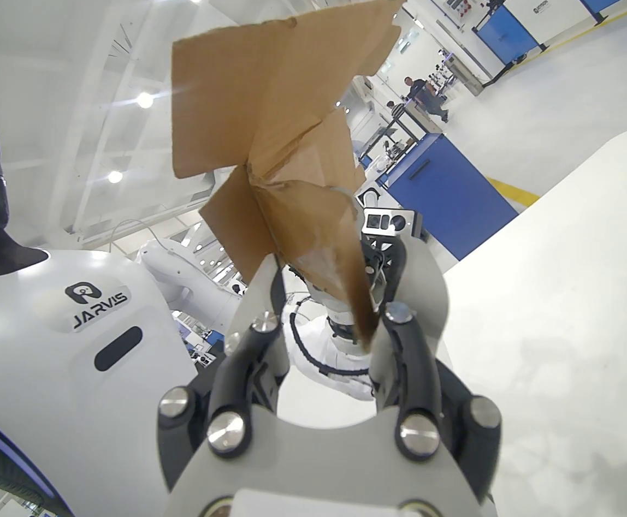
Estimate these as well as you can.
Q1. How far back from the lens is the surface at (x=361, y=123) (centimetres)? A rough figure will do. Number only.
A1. 539

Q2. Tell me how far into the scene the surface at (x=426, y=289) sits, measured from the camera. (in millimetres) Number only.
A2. 94

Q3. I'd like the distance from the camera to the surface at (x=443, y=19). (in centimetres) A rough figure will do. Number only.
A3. 448

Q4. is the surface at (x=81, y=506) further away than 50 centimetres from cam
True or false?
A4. false

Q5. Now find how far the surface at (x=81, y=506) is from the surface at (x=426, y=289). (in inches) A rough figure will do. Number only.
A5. 15

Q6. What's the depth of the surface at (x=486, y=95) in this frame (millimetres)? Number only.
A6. 4666

